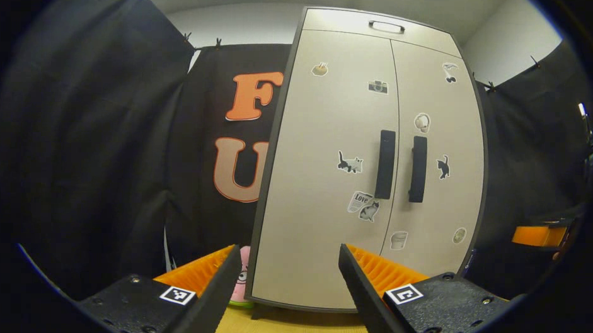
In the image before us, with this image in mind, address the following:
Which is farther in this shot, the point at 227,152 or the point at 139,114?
the point at 227,152

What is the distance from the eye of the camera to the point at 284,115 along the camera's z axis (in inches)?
14.79

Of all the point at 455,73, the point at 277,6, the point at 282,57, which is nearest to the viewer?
the point at 455,73

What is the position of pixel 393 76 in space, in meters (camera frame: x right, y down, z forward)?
(0.208, -0.211, 0.351)

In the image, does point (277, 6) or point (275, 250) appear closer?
point (275, 250)

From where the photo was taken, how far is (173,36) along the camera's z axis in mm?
652

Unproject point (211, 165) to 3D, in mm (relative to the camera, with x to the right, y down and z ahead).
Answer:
(-397, 2, 884)

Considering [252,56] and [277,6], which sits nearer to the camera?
[252,56]

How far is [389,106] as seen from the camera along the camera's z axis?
0.35 meters

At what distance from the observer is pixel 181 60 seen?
78.7 cm

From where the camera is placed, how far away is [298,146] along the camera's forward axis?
36.5 cm

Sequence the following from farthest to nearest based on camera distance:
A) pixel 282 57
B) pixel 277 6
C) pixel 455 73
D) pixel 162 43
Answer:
pixel 277 6 → pixel 282 57 → pixel 162 43 → pixel 455 73

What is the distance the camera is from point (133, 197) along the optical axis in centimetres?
61.0

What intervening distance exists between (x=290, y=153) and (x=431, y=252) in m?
0.37

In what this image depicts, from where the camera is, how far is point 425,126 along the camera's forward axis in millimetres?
331

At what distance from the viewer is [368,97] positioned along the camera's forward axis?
0.35 m

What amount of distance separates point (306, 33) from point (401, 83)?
27.3 cm

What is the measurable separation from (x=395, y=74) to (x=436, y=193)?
290mm

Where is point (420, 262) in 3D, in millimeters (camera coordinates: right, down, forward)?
(248, 227, 305)

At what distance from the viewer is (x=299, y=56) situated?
15.33 inches

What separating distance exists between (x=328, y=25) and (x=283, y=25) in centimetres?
116.0

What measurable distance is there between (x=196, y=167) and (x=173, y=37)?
766 millimetres

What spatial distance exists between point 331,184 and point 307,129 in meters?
0.12
